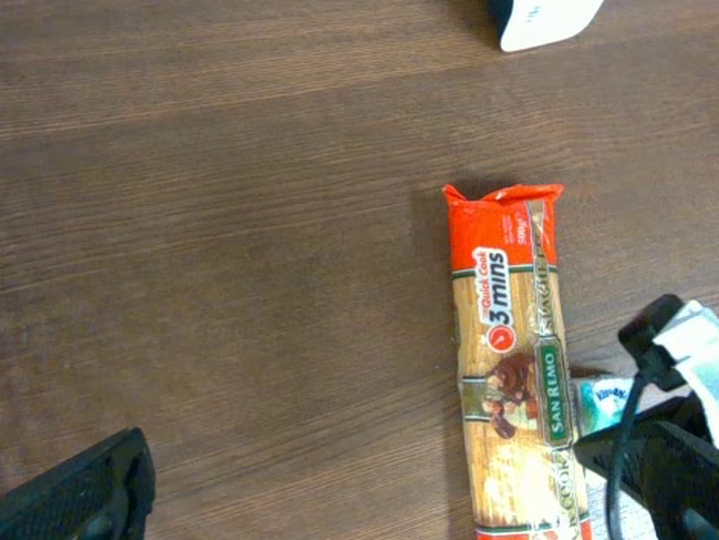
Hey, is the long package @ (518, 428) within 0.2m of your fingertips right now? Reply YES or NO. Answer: NO.
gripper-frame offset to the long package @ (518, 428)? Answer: 0.083m to the right, 0.176m down and 0.196m forward.
